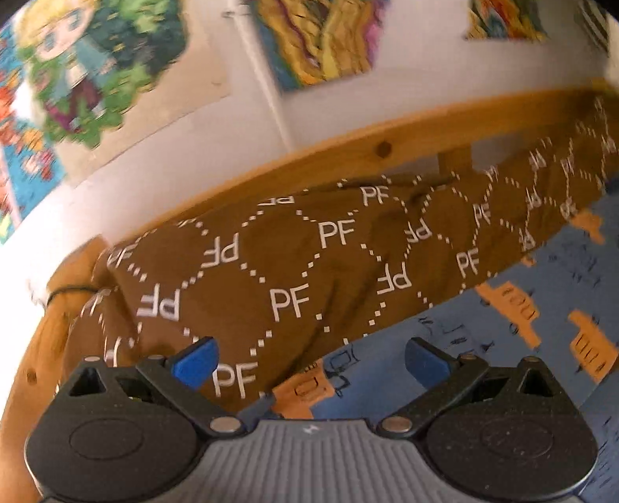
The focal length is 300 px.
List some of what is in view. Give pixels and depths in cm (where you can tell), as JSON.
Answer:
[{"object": "pants", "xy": [505, 330]}, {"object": "blanket", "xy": [293, 267], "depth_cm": 28.6}]

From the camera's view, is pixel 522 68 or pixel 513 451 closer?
pixel 513 451

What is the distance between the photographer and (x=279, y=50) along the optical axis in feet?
1.014

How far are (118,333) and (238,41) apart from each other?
1.168 ft

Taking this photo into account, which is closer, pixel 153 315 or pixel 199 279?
pixel 153 315

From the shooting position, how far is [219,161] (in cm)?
37.9

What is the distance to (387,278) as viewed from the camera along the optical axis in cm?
29.7

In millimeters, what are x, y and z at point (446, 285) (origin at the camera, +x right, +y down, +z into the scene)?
(151, 36, 297)

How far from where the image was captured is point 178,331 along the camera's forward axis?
0.763 feet

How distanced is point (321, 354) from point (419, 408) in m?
0.200

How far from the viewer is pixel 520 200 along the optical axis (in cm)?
33.2

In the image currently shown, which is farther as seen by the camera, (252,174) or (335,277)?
(252,174)

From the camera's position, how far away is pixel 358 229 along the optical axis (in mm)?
317

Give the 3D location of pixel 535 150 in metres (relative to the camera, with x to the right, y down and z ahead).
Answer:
(0.351, -0.164, 0.334)

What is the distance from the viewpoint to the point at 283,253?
0.292m

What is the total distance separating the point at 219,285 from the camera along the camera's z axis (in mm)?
268

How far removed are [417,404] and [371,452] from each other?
0.070 ft

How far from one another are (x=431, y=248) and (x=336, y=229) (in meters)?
0.113
